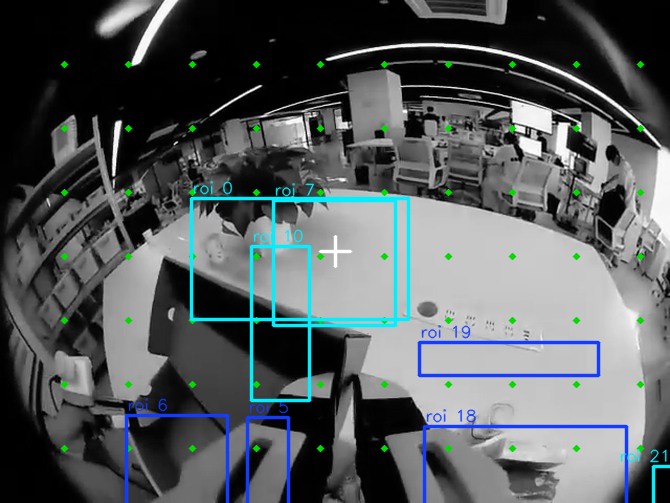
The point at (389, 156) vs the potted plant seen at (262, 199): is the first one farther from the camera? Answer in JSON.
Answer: {"result": true}
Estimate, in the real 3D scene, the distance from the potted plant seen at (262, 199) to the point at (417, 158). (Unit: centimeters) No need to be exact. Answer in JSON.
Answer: {"result_cm": 226}
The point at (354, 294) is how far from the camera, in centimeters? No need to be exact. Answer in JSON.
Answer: {"result_cm": 45}
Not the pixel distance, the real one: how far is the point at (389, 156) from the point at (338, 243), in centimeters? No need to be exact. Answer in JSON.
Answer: {"result_cm": 380}
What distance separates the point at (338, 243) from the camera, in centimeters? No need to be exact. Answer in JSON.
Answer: {"result_cm": 62}
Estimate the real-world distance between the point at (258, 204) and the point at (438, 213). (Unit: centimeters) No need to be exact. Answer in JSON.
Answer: {"result_cm": 59}
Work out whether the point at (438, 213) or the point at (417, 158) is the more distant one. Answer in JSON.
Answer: {"result": "point at (417, 158)"}
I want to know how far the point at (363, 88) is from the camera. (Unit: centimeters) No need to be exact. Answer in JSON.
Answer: {"result_cm": 372}
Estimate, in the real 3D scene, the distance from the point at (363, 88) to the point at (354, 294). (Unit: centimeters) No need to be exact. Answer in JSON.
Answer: {"result_cm": 530}
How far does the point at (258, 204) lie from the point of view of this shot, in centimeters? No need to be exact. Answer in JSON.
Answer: {"result_cm": 47}
